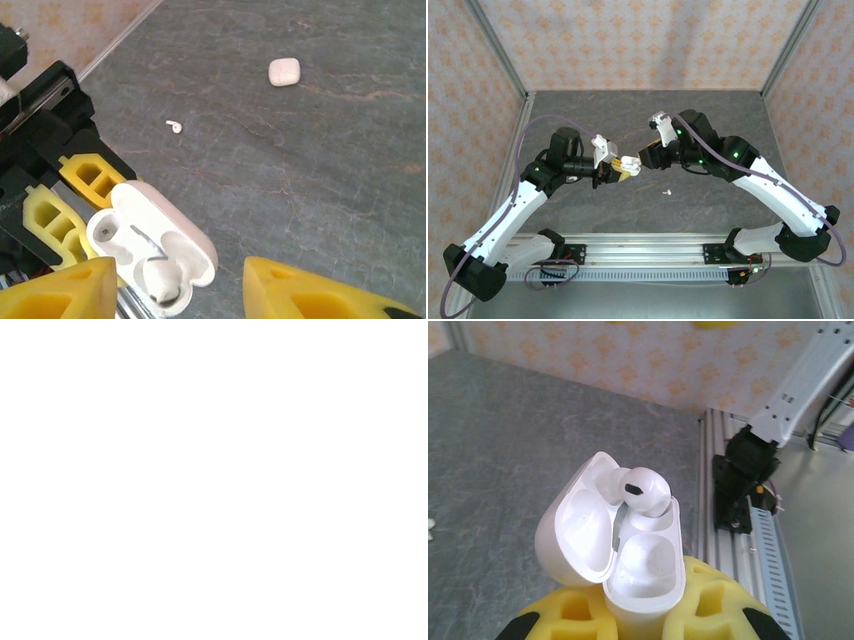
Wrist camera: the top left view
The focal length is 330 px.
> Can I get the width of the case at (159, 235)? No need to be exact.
5 centimeters
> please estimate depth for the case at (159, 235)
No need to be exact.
15 centimeters
